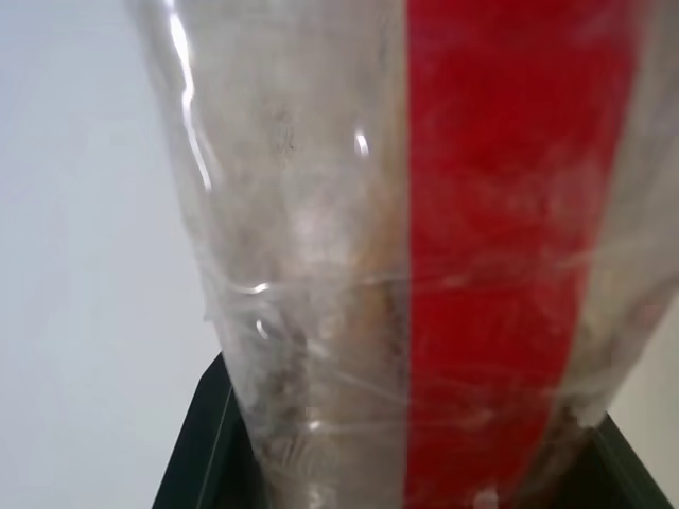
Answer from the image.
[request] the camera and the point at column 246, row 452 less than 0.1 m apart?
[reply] yes
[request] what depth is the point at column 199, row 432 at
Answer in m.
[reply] 0.063 m
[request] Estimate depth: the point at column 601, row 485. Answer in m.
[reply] 0.064 m
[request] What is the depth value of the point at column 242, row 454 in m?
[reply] 0.066 m
